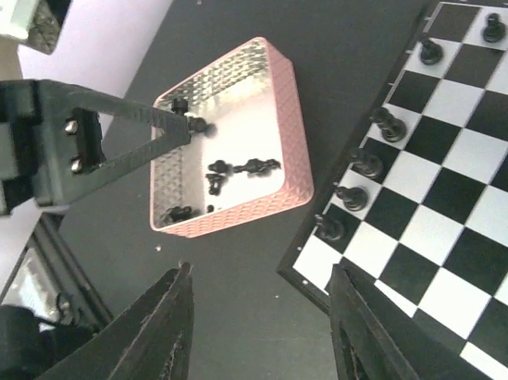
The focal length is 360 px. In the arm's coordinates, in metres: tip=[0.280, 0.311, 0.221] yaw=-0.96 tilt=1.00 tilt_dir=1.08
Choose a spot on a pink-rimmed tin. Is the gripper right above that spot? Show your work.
Pink-rimmed tin: pixel (284, 135)
Where the gripper would land: (430, 300)
Error right in the picture ≈ -0.093 m
Error up in the picture ≈ 0.138 m
Picture right, in the arm's axes = (cos(yaw), sin(yaw)) = (cos(-0.96), sin(-0.96)) = (0.574, -0.819)
Picture up, in the arm's axes = (-sin(yaw), cos(yaw)) = (0.819, 0.574)
Move = error right × picture right + error up × picture up = -0.093 × (0.574, -0.819) + 0.138 × (0.819, 0.574) = (0.060, 0.155) m
Goal = tip + move = (0.280, 0.311) + (0.060, 0.155) = (0.340, 0.466) m
Distance to move = √(0.060² + 0.155²) = 0.166 m
Lined up (within 0.02 m)? 0.166 ≥ 0.02, so no
